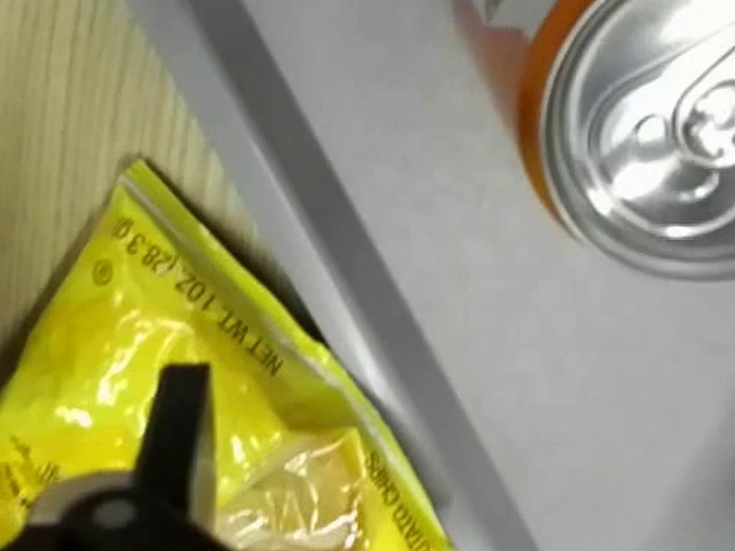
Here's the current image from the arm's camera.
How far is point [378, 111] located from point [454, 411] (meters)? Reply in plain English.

~0.087 m

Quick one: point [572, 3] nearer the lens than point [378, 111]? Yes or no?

yes

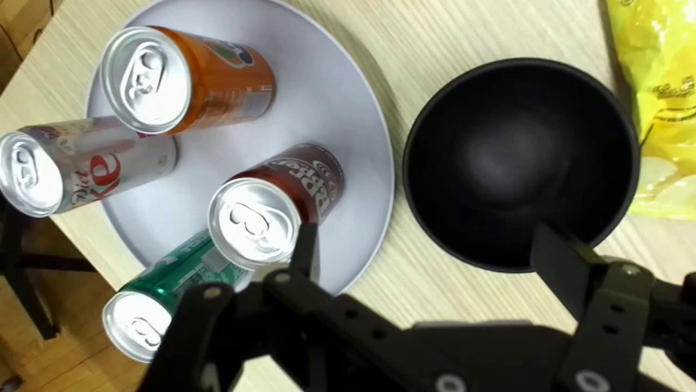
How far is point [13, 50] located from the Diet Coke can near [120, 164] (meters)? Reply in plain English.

~1.351 m

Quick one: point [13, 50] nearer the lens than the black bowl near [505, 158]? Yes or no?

no

